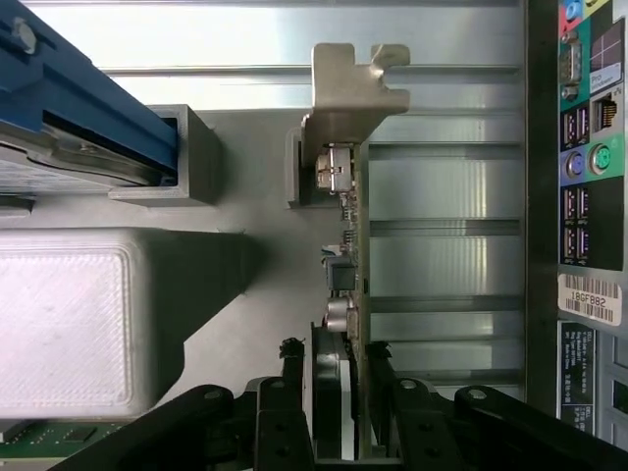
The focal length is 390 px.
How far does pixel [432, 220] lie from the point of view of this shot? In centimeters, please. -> About 20.1 centimeters
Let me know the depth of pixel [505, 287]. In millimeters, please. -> About 200 millimeters
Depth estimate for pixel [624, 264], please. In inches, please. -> About 5.8 inches
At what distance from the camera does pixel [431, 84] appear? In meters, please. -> About 0.199 meters
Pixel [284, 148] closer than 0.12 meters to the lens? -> Nope
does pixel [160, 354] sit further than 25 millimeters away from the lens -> Yep
